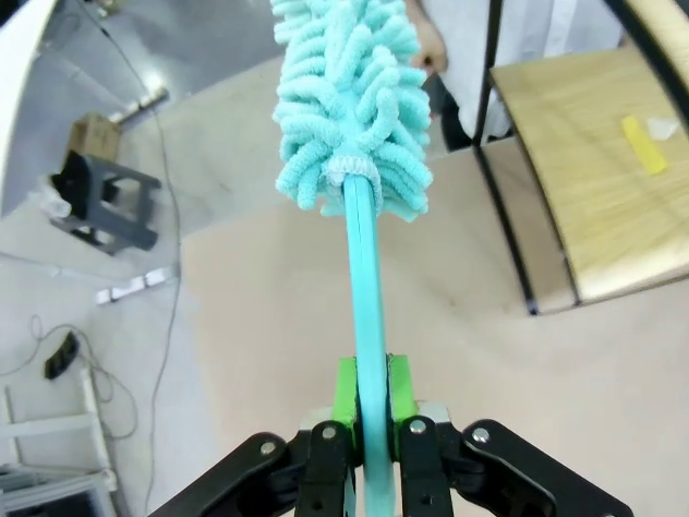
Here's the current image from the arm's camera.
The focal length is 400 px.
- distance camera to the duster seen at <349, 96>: 0.132 m
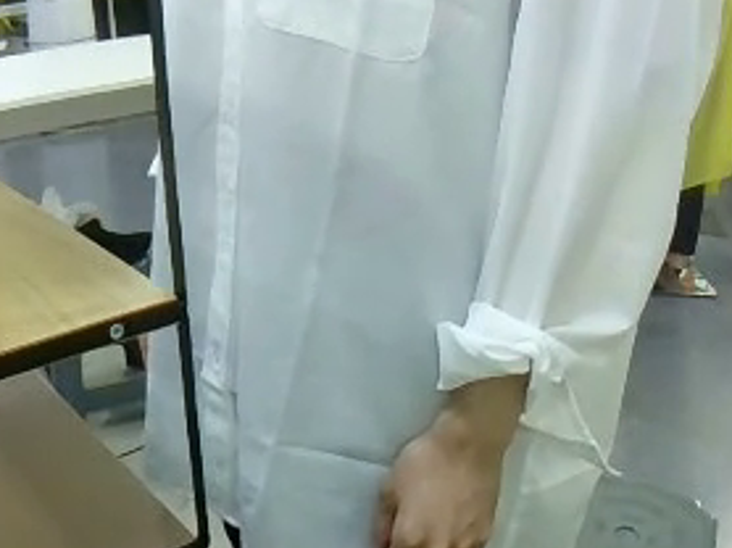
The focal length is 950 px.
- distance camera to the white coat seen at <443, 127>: 0.597 m
